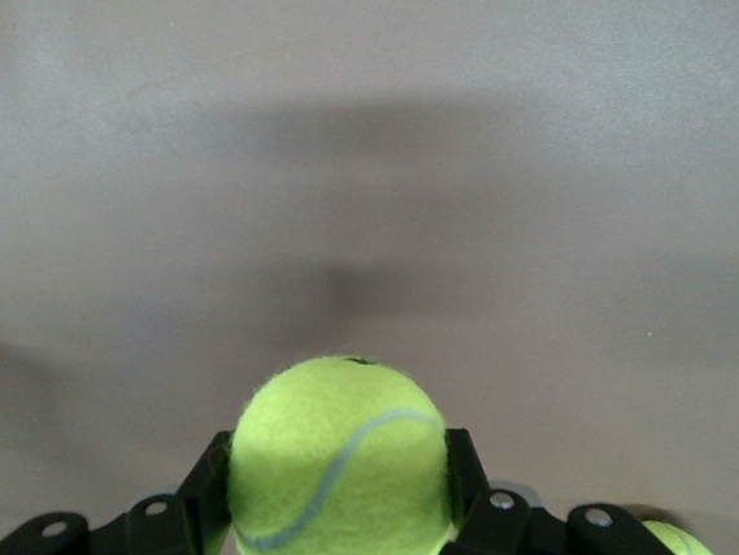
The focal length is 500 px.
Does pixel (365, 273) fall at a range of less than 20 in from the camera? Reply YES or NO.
YES

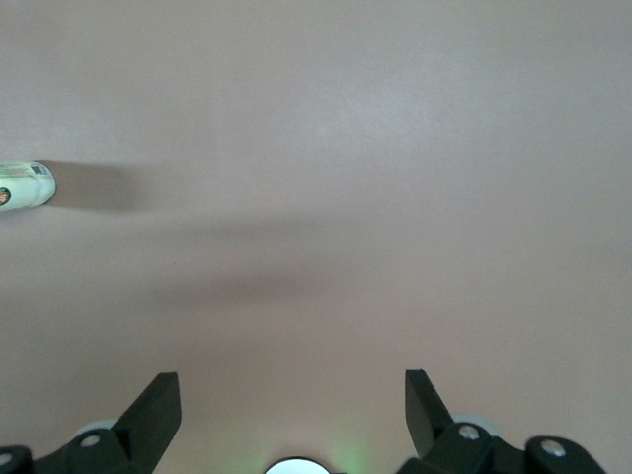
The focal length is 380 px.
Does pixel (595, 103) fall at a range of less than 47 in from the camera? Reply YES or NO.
YES

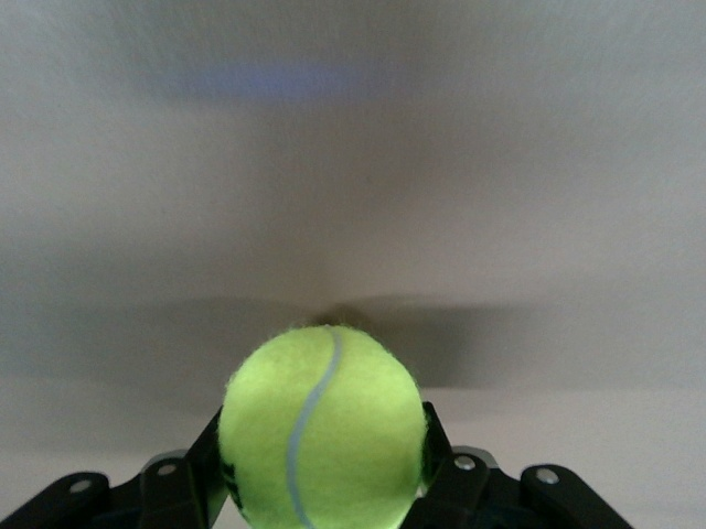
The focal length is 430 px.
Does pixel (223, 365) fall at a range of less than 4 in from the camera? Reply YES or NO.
NO

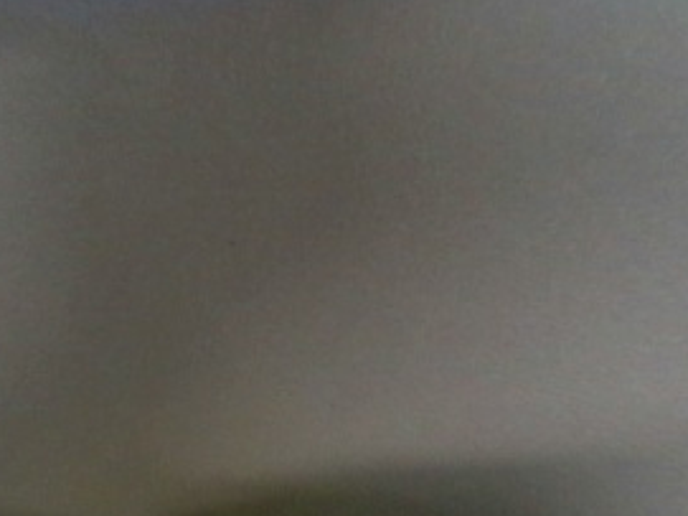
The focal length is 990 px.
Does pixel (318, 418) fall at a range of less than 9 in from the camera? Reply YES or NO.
YES

